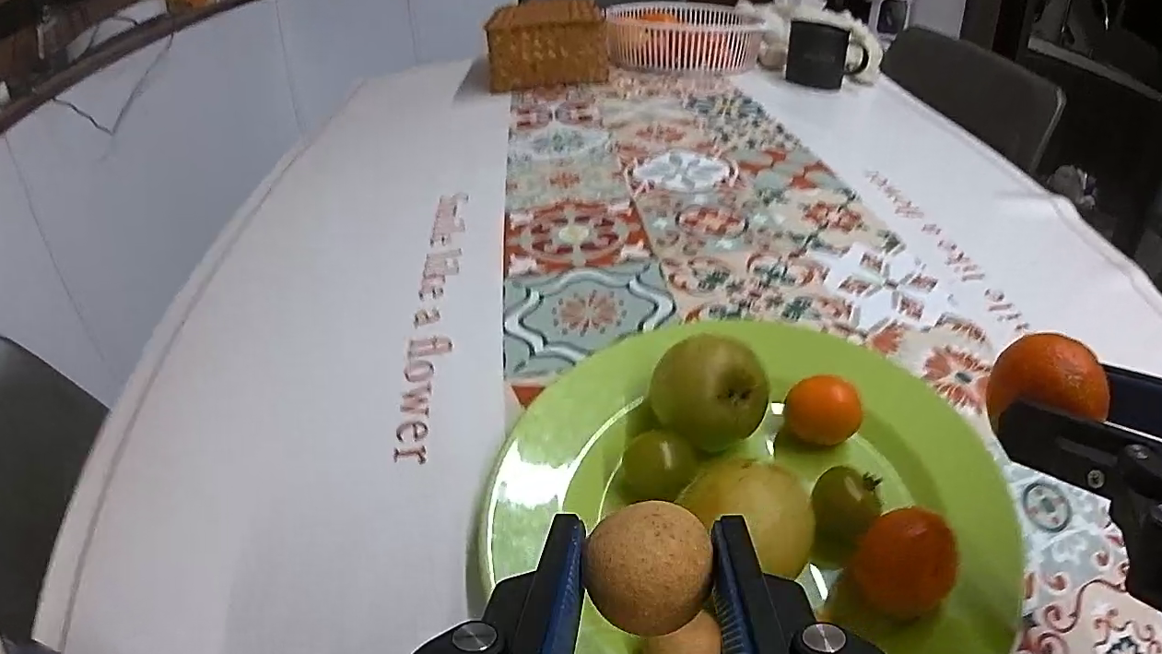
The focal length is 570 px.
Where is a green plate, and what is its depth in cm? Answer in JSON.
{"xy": [559, 462], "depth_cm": 22.5}
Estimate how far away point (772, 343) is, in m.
0.276
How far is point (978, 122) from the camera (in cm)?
62.6
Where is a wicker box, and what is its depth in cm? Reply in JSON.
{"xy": [554, 41], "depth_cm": 61.0}
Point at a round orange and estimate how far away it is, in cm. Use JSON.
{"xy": [902, 566], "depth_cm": 17.1}
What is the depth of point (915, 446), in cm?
23.6
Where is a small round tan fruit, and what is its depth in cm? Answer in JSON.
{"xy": [646, 562], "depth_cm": 10.2}
